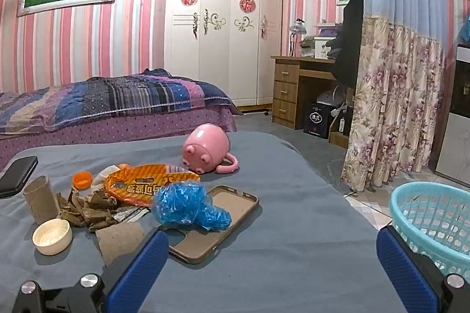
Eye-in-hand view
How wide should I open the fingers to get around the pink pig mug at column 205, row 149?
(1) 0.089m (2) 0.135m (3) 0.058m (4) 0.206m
1
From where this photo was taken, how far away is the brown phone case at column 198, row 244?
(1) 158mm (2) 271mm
2
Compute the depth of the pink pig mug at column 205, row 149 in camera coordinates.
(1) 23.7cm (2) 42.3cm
2
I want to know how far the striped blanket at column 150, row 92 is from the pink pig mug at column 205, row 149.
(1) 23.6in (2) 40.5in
2
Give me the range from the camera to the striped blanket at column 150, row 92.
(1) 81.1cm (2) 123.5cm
2
